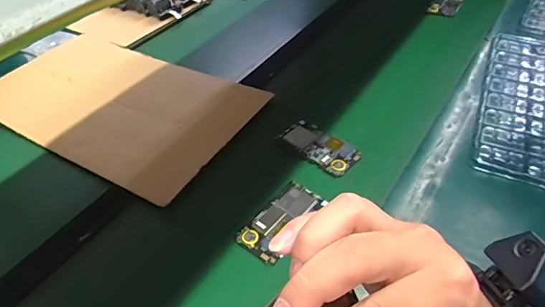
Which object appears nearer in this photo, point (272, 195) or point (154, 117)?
point (272, 195)

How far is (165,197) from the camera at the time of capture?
61.6cm

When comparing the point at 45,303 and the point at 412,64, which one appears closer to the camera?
the point at 45,303

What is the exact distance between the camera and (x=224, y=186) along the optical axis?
2.066 feet

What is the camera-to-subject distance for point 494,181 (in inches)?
24.73

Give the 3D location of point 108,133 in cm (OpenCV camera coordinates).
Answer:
(-27.5, -3.3, 72.6)

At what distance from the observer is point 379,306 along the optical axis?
8.48 inches

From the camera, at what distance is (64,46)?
94.0 cm

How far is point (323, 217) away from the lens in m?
0.231

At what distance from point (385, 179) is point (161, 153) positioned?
33.4 cm

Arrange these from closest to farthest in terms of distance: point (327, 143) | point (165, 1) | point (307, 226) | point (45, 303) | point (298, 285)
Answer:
point (298, 285) → point (307, 226) → point (45, 303) → point (327, 143) → point (165, 1)

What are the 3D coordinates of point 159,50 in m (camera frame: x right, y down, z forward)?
(-0.254, -0.231, 0.973)

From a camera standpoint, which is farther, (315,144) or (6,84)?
(6,84)

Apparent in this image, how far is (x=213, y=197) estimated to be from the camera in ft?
2.023

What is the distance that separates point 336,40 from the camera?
97.5 centimetres

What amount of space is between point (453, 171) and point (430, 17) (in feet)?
1.535

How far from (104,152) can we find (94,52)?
332 millimetres

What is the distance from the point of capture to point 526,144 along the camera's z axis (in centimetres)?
67.2

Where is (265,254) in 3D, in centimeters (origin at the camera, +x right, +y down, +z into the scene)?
(-0.9, 12.4, 55.5)

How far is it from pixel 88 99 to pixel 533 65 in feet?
2.686

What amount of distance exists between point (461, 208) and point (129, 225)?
0.439m

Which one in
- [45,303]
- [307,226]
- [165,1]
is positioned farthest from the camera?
[165,1]

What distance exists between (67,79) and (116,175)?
33.1 centimetres
